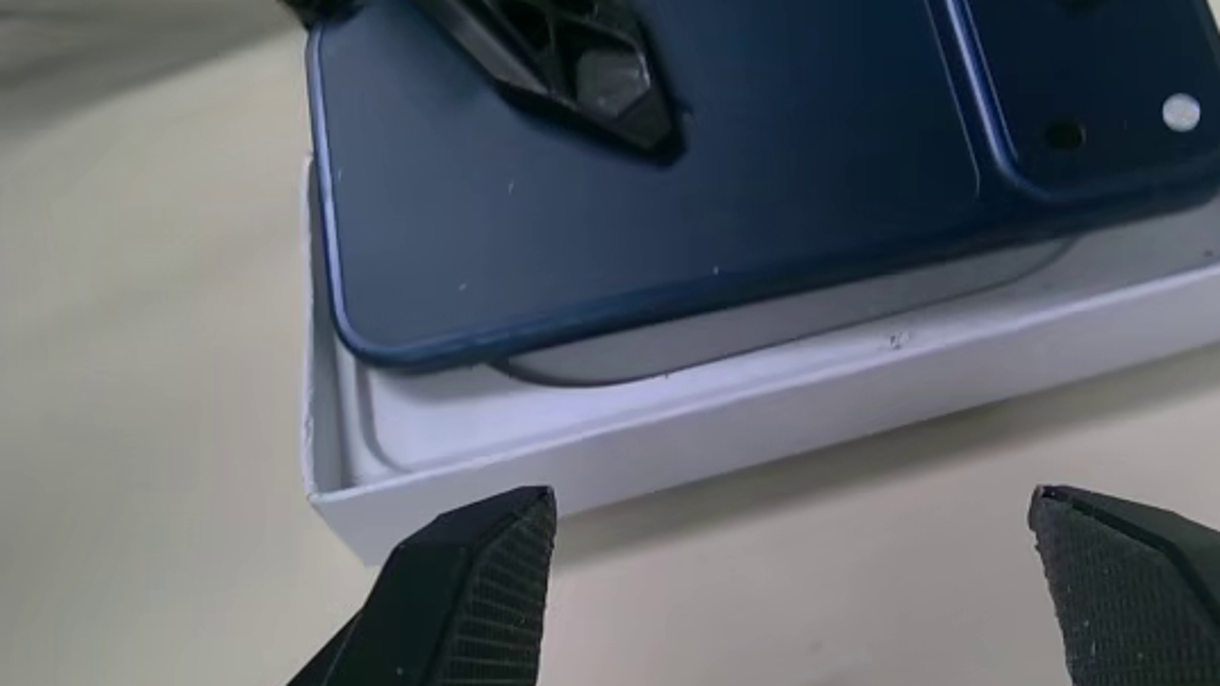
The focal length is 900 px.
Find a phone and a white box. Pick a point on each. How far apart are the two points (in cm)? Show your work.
Phone: at (916, 87), depth ≈ 15.0 cm
White box: at (400, 446), depth ≈ 15.4 cm
Gap across the image ≈ 10.7 cm
Depth gap = 15.4 - 15.0 = 0.4 cm
Straight-line distance = √(gap across the image² + depth gap²) = √(10.7² + 0.4²) = 10.7 cm
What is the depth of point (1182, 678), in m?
0.071
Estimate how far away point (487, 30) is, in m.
0.150
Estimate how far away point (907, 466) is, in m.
0.162
